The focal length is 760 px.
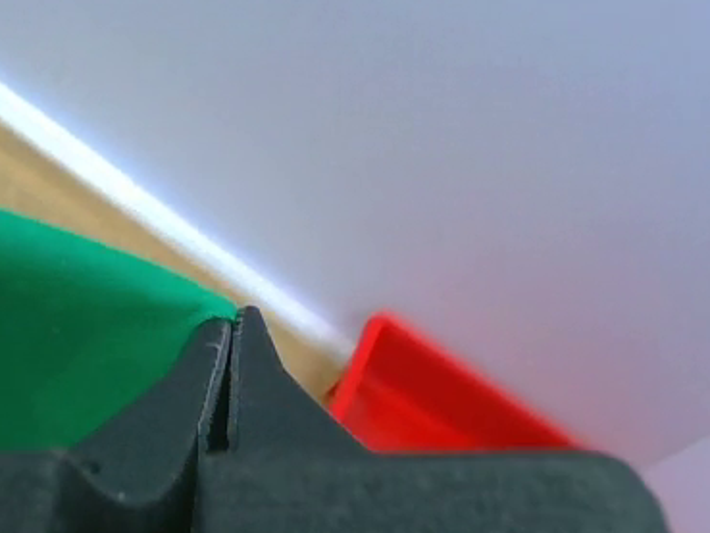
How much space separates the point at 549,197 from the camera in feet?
2.008

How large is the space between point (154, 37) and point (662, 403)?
1.812 ft

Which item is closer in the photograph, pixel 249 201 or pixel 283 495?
pixel 283 495

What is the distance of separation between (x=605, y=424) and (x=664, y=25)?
1.284 ft

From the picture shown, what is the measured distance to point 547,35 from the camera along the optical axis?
1.739ft

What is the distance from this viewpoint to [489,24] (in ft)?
1.763

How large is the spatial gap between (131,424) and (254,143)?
0.605 meters

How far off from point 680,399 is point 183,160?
1.632ft

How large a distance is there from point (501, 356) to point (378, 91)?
11.33 inches

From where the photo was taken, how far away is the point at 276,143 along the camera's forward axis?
2.191 feet

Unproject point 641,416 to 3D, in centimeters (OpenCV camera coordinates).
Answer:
(25.7, 13.5, 72.5)

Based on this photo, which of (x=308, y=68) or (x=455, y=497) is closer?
(x=455, y=497)

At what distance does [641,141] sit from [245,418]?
526 millimetres

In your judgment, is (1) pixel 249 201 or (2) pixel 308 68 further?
(1) pixel 249 201

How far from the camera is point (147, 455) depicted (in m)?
0.078

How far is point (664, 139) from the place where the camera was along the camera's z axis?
552 millimetres

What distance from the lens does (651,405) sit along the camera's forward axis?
0.713 meters

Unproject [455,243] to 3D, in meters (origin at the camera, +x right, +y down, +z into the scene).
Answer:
(0.085, -0.021, 0.672)

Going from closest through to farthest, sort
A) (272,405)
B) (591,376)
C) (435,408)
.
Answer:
(272,405), (591,376), (435,408)

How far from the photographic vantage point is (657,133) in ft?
1.806

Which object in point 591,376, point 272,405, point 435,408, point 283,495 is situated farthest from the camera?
point 435,408

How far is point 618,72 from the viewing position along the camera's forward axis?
0.531 m

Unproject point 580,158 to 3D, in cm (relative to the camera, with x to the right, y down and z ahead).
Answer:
(16.6, -8.1, 58.3)
